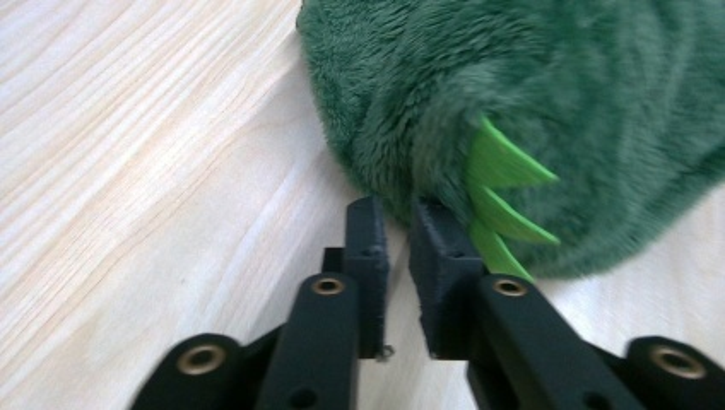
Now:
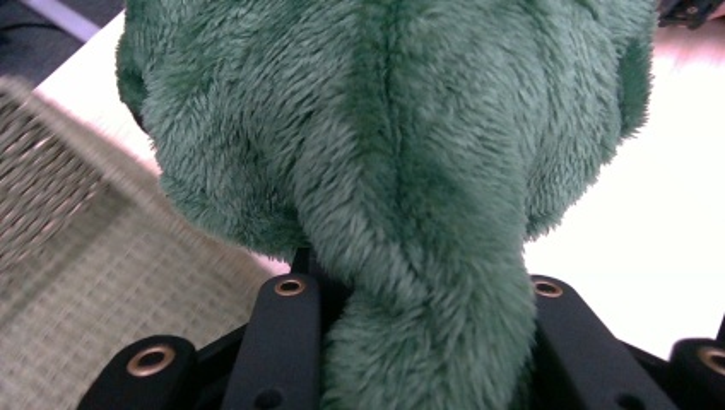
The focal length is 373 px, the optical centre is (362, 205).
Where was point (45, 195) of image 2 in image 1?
out of view
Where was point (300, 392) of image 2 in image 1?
on the gripper
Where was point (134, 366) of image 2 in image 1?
on the gripper
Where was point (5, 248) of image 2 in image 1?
out of view
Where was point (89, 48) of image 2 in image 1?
out of view
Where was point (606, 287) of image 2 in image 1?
out of view
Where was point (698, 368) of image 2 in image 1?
on the gripper
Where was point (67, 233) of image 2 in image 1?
out of view
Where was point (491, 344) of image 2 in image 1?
moved
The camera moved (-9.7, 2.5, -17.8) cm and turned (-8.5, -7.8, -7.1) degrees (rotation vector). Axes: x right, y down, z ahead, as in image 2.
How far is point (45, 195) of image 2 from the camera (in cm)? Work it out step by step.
In image 1: out of view, so can't triangulate
Depth ≈ 27.8 cm
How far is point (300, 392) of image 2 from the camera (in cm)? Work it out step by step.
In image 1: it moves with the camera, so can't triangulate
Depth ≈ 5.2 cm
